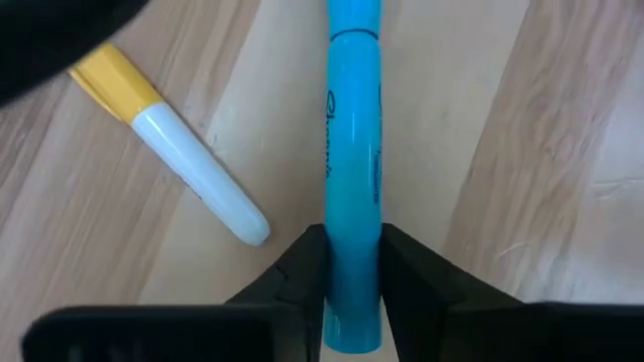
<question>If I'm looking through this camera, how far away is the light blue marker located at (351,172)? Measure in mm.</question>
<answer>90 millimeters.</answer>
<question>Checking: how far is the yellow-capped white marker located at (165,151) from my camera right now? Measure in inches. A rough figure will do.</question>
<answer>3 inches.</answer>
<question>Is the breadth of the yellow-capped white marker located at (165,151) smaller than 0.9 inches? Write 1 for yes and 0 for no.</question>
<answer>1</answer>
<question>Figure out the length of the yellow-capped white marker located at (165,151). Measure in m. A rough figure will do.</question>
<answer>0.07 meters.</answer>
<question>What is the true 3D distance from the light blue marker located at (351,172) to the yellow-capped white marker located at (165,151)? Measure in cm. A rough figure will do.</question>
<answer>5 centimeters.</answer>
